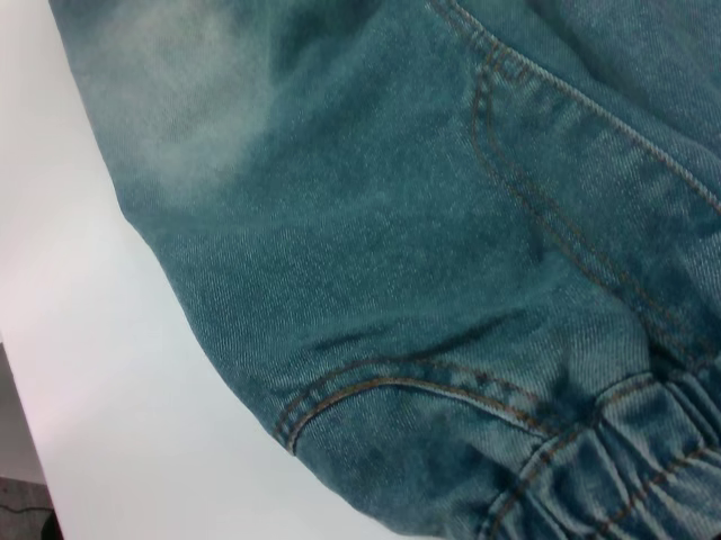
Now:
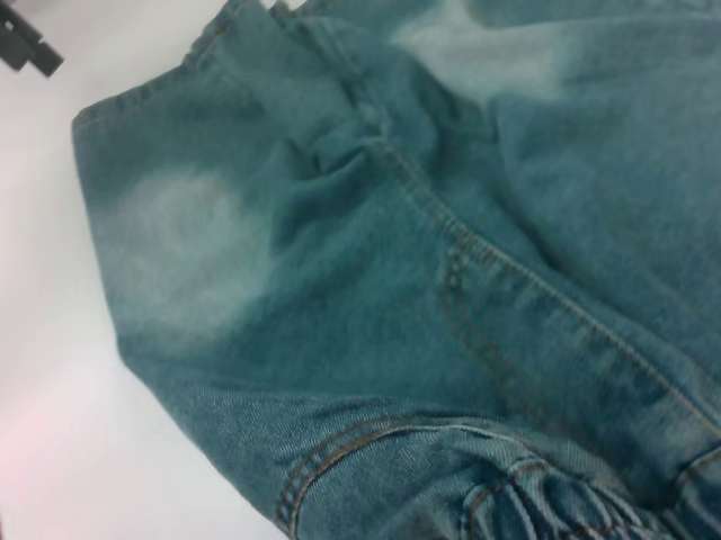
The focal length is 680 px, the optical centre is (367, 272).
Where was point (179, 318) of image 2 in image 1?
[178, 159]
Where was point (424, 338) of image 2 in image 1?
[449, 171]
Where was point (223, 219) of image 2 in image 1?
[215, 44]
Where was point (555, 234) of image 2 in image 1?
[602, 42]
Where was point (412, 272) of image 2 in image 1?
[435, 96]
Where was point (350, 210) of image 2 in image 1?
[360, 25]
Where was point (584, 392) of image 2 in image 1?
[631, 223]
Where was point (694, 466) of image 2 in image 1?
out of view
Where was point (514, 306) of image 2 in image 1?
[553, 130]
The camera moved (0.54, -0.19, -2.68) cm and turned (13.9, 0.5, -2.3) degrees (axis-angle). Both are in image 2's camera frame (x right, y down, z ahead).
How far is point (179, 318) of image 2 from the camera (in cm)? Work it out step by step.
Match in image 1: (178, 159)
Lens distortion: small
Without the rotation = (178, 159) rotated by (-13.9, -0.5, 2.3) degrees = (175, 317)
Shift in x = 175 - 179 = -4 px, too small to triangulate
Estimated depth ≈ 35.5 cm
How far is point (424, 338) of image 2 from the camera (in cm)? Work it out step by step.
Match in image 1: (449, 171)
Lens distortion: small
Without the rotation = (449, 171) rotated by (-13.9, -0.5, 2.3) degrees = (443, 340)
Shift in x = 443 - 424 = 19 px
Pixels from centre = 443 - 367 = 76 px
Depth = (focal length · move right - pixels from centre · move ahead) / shift = (680 · 0.54 - 76 · (-2.68)) / 19 = (367.2 - (-203.68)) / 19 = 570.88 / 19 = 30.0 cm
